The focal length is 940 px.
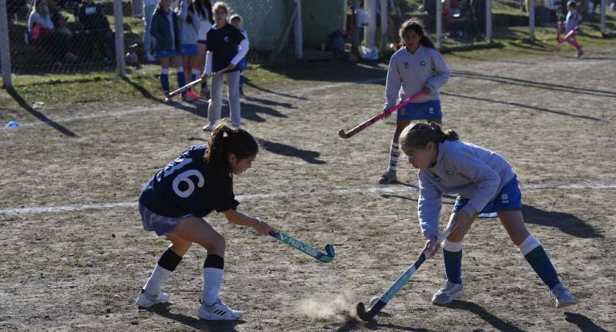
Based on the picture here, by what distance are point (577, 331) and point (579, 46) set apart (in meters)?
18.6

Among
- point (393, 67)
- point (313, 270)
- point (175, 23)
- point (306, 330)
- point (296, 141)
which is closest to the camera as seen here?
point (306, 330)

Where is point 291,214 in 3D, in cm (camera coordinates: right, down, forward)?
(-15, 43, 843)

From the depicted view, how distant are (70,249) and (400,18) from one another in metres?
17.6

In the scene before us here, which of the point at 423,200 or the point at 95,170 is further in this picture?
the point at 95,170

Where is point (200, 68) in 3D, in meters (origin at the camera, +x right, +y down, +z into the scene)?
(-1.90, -1.73, 16.58)

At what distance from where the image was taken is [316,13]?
21.1 meters

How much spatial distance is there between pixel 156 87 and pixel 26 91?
218cm

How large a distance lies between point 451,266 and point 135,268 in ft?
7.58

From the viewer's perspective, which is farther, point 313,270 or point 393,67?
point 393,67

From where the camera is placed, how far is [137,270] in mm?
6758

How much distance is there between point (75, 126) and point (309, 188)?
4.94 meters

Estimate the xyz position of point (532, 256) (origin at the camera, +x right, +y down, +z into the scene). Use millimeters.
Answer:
(1412, 569, 5902)

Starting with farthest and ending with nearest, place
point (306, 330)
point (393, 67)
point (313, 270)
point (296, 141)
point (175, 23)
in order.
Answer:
point (175, 23) → point (296, 141) → point (393, 67) → point (313, 270) → point (306, 330)

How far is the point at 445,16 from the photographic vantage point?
25.9m

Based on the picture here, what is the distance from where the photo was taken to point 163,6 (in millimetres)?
15297

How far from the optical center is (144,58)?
63.9 ft

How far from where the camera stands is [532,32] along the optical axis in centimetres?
2638

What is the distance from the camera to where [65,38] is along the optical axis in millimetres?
18094

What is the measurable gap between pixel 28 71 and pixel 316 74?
556cm

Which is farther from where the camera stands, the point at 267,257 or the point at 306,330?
the point at 267,257

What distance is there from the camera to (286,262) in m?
6.96

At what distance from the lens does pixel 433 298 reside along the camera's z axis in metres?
6.07
